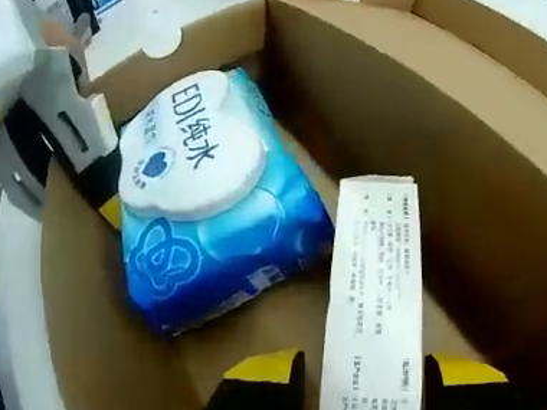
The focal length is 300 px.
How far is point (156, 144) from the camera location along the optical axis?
0.14 m

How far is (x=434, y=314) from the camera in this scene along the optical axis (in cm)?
12.6

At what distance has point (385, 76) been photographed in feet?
0.36

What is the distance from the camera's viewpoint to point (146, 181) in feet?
0.43

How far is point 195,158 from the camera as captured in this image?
0.13 m

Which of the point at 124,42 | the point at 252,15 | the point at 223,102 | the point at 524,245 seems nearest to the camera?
the point at 524,245

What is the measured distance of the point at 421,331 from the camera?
0.236 feet

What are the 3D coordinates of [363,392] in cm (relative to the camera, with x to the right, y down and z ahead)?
(2.1, 5.0, 6.7)

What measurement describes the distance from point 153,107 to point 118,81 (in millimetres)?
36

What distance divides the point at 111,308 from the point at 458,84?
170 millimetres

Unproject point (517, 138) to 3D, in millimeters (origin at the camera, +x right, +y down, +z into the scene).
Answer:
(73, -22, 69)

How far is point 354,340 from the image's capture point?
76mm

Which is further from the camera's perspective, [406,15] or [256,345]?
[406,15]

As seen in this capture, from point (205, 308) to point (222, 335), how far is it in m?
0.03

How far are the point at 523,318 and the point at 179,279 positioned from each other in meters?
0.14

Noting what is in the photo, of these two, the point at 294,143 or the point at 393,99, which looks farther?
the point at 294,143

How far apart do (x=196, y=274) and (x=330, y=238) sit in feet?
0.19

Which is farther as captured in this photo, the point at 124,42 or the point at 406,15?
the point at 124,42

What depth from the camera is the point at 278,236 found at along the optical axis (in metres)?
0.12

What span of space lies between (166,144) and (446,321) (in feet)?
0.53

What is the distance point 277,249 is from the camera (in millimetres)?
122

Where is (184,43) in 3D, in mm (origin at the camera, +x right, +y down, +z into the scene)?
(-64, -104, 174)

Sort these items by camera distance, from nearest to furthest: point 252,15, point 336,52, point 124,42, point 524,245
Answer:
point 524,245, point 336,52, point 252,15, point 124,42
